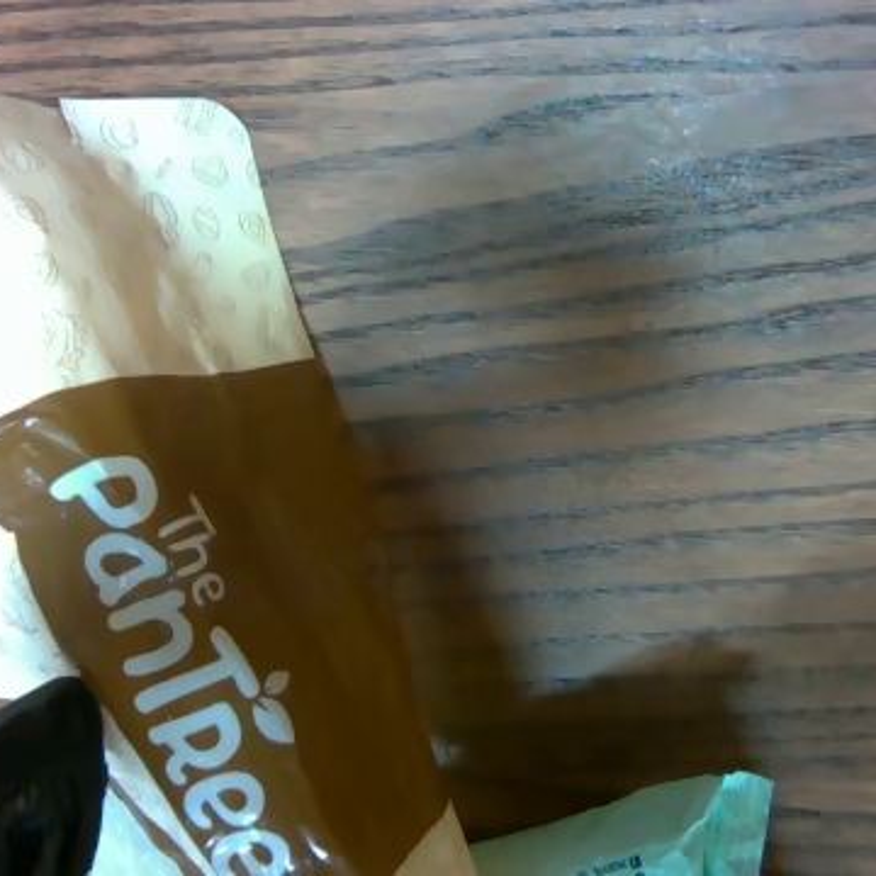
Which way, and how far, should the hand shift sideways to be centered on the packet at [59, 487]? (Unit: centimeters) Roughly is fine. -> It comes to 5 centimeters to the left.
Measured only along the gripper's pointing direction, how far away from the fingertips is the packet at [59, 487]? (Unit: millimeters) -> The packet at [59, 487]: 5 millimeters.
